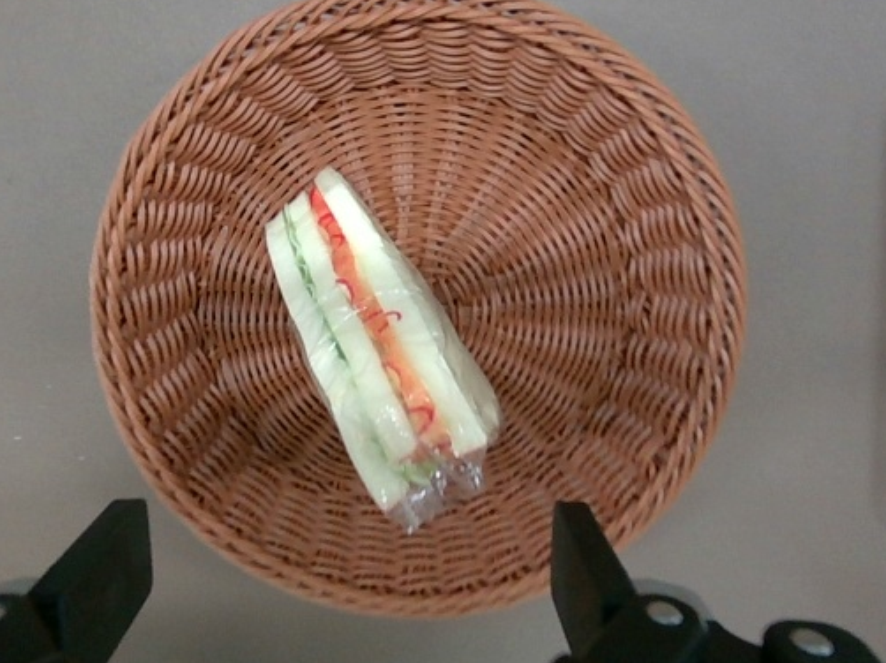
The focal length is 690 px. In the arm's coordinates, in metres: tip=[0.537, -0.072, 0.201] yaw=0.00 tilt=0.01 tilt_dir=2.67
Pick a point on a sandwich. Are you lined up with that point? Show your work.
Sandwich: at (380, 341)
Where the gripper would land: (373, 400)
Error right in the picture ≈ 0.001 m
Error up in the picture ≈ 0.018 m
Picture right, in the arm's axes = (cos(yaw), sin(yaw)) = (cos(0.00), sin(0.00)) = (1.000, 0.000)
Picture up, in the arm's axes = (-sin(yaw), cos(yaw)) = (0.000, 1.000)
Move = error right × picture right + error up × picture up = 0.001 × (1.000, 0.000) + 0.018 × (0.000, 1.000) = (0.001, 0.018) m
Goal = tip + move = (0.537, -0.072) + (0.001, 0.018) = (0.538, -0.054) m
Length of the move = √(0.001² + 0.018²) = 0.018 m
Lined up (within 0.02 m)? 0.018 < 0.02, so yes
